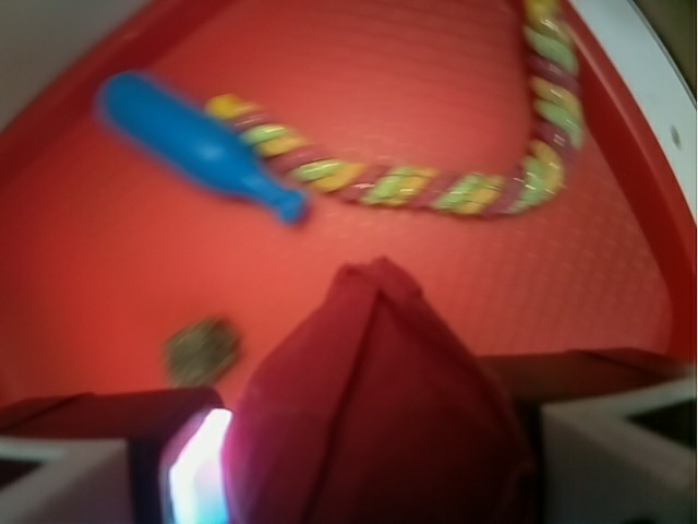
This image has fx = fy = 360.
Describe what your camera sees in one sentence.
A red tray holds a blue plastic bowling-pin-like object, a twisted multicoloured rope-like strand and a small brownish lump, with a dark red pointed object close to the camera between the gripper's jaws.

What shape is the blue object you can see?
It is shaped like a bowling pin or small club, with a wide rounded body that narrows to a thin neck and a small knob.

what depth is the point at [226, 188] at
0.161 m

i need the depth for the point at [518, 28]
0.159 m

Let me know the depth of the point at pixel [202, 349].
0.166 m

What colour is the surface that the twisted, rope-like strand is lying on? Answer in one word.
Red

